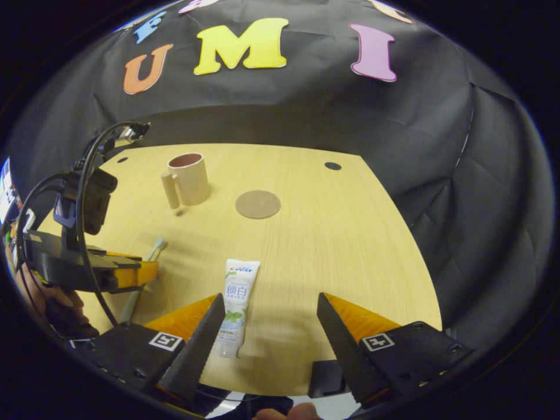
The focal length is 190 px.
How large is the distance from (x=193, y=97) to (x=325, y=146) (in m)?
0.54

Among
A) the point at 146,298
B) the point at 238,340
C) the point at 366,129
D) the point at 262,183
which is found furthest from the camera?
the point at 366,129

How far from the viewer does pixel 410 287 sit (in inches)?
8.91

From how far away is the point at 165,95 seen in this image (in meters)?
0.49

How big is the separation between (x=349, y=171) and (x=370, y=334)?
1.731 feet

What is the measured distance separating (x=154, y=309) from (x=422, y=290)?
0.41m

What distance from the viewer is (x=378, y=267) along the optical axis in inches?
10.33

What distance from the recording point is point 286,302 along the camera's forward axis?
0.21 m

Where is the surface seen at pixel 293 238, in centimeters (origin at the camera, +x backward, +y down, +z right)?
(-30.4, 5.4, 2.3)

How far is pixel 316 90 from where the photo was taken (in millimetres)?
495

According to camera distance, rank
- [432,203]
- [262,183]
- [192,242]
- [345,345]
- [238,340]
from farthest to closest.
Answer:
[432,203]
[262,183]
[192,242]
[238,340]
[345,345]

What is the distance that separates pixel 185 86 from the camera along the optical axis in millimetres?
493

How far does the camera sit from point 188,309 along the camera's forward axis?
10.5 centimetres

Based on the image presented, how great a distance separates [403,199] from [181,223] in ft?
2.70

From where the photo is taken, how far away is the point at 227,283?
212 millimetres

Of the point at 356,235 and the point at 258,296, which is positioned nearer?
the point at 258,296

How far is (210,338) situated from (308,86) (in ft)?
2.31

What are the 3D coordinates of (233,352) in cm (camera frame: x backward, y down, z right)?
(-14.3, 17.6, -5.0)

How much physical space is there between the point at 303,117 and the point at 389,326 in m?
0.66

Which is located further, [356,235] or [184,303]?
[356,235]

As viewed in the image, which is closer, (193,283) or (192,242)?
(193,283)

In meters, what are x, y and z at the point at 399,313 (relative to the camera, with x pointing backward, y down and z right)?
(-0.192, 0.169, 0.177)

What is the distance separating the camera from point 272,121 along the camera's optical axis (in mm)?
594
